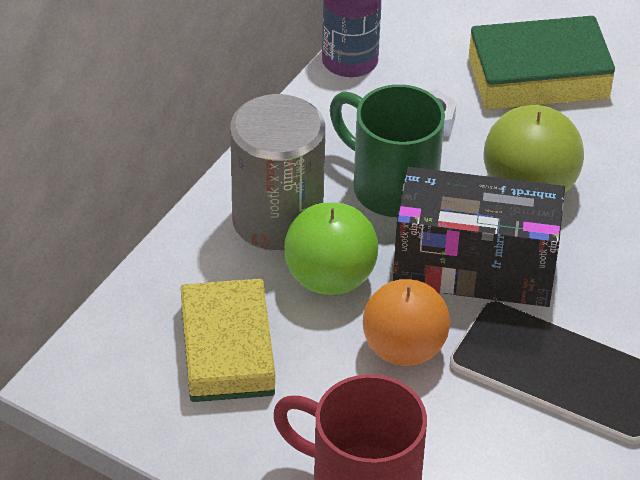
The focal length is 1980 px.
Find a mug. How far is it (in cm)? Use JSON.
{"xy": [387, 157], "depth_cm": 157.6}
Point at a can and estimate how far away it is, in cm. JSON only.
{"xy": [275, 166], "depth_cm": 152.1}
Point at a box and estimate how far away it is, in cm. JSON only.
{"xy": [479, 235], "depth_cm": 151.2}
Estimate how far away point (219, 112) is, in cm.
217.7
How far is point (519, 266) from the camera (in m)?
1.529
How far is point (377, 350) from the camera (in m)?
1.491
